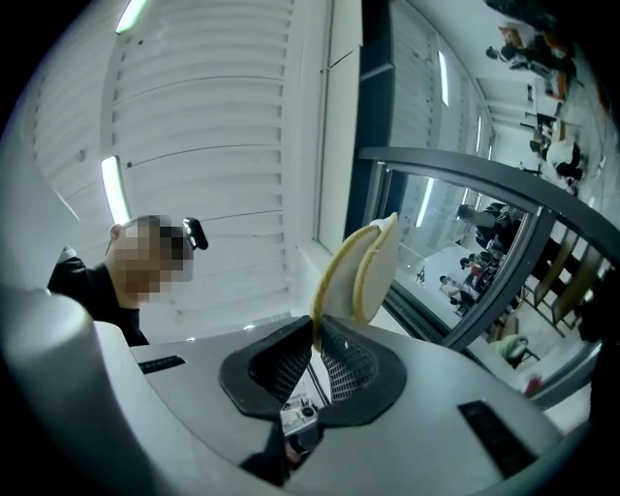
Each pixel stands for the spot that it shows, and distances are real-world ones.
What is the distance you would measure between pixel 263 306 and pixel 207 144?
2231 mm

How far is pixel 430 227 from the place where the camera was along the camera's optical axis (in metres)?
0.68

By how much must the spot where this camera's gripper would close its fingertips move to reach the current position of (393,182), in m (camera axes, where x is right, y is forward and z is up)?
(0.463, 0.647, 0.431)

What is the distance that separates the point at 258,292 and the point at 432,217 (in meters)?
2.30

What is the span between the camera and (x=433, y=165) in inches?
18.82

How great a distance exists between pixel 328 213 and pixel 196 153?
140.8cm

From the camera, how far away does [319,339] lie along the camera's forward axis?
100mm

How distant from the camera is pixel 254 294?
2.15 meters

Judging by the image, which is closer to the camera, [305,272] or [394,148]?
[394,148]

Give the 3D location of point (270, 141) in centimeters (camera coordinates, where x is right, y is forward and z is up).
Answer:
(-44.7, 127.2, 107.5)

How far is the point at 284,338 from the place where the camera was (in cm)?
7.5

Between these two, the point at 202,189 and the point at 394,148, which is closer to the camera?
the point at 394,148

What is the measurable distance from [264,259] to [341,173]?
1445mm

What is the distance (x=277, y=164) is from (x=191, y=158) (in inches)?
34.17

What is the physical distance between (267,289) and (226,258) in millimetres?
829

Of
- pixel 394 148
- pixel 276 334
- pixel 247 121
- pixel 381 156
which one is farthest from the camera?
pixel 247 121

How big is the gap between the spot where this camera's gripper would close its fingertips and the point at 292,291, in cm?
226.1

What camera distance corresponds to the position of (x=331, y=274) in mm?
106

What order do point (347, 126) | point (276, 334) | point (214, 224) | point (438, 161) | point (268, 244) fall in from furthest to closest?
point (268, 244) → point (214, 224) → point (347, 126) → point (438, 161) → point (276, 334)

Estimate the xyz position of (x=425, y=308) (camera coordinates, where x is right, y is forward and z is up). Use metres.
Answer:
(0.703, 0.766, -0.386)

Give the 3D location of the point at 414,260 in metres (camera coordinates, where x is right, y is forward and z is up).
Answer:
(0.619, 0.818, -0.077)

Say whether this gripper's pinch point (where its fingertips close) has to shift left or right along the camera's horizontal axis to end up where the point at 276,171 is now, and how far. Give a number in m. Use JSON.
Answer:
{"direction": "left", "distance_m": 0.403}

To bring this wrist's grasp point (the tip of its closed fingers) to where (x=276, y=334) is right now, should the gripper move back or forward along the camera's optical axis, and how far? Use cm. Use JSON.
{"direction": "back", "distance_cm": 3.1}

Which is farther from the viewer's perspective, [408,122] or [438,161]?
[408,122]

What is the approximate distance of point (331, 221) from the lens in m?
1.29

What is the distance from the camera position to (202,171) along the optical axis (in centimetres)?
113.4

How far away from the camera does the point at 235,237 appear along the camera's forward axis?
161.9cm
